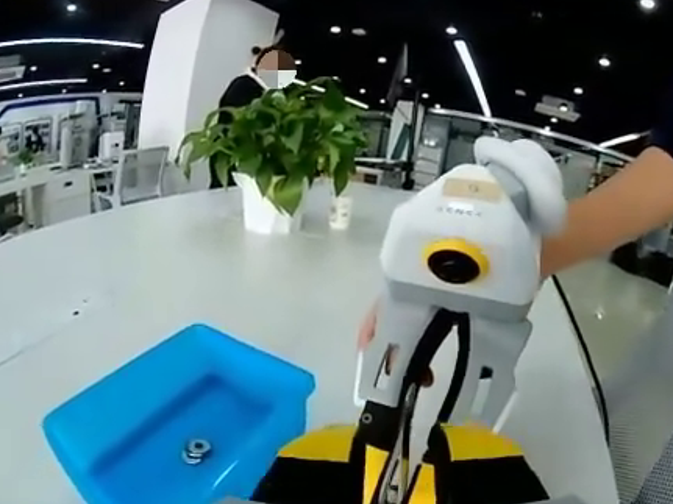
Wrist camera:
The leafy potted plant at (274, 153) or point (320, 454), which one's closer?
Point (320, 454) is closer to the camera.
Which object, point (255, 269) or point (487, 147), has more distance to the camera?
Point (255, 269) is further away.
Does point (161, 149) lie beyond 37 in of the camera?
Yes
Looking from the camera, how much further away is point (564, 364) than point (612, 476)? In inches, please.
6.3 in more distance.
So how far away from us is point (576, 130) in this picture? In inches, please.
The camera is 167.8 in from point (576, 130).
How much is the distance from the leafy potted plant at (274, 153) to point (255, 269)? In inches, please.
~8.7 in
